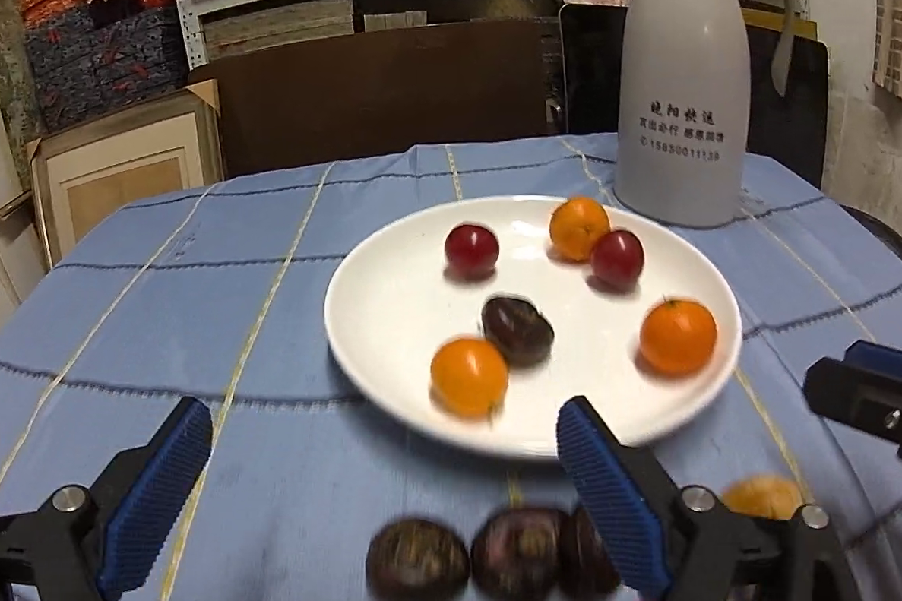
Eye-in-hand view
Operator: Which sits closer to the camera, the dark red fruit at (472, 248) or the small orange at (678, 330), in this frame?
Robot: The small orange
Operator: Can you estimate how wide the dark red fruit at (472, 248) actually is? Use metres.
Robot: 0.038 m
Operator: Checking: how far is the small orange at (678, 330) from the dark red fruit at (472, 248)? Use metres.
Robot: 0.150 m
